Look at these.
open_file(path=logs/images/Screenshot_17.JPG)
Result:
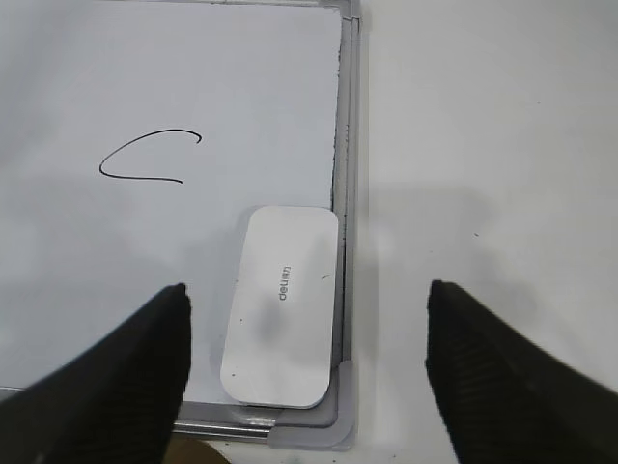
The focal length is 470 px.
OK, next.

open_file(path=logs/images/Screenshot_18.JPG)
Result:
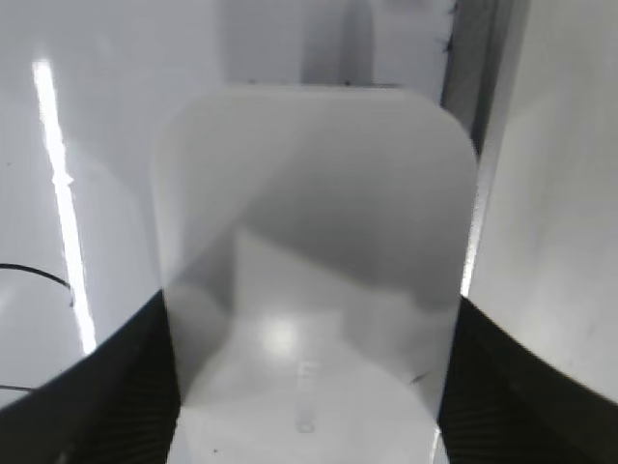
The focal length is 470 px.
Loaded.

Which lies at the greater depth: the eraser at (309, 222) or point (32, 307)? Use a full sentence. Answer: Of the eraser at (309, 222) and point (32, 307), the one with the larger depth is point (32, 307).
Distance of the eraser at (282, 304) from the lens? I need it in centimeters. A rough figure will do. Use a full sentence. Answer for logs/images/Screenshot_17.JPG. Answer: From where the picture was taken, the eraser at (282, 304) is about 28cm away.
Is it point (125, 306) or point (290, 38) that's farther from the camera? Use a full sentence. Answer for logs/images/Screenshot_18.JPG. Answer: Looking at point (125, 306) and point (290, 38), the one further back is point (125, 306).
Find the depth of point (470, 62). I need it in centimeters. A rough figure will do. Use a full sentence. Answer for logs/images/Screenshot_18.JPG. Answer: The photo places point (470, 62) at a depth of 13cm.
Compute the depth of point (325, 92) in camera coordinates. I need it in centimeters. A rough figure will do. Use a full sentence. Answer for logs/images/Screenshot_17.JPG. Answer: As far as I can tell, point (325, 92) is 44cm from the camera.
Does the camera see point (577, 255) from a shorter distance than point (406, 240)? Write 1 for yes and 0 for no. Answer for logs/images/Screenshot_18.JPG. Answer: 0
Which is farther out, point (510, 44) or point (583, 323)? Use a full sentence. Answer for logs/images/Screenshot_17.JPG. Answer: In terms of distance to the camera, between point (510, 44) and point (583, 323) the larger belongs to point (510, 44).
